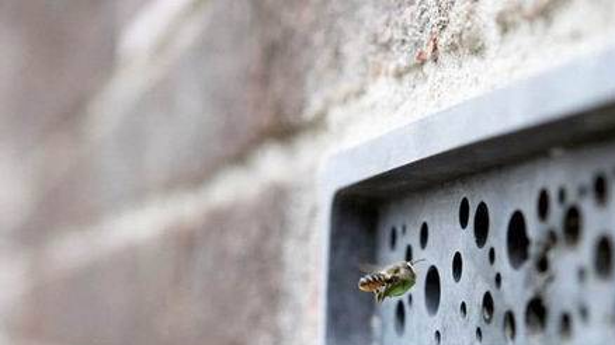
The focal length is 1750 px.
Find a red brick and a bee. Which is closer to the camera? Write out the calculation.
Red brick: at (197, 293), depth ≈ 54.6 cm
Bee: at (391, 279), depth ≈ 38.7 cm
Comparison: 38.7 < 54.6
Closer: bee
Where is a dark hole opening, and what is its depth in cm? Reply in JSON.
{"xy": [517, 240], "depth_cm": 33.9}
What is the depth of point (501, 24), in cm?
34.3
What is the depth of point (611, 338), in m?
0.30
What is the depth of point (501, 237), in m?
0.34
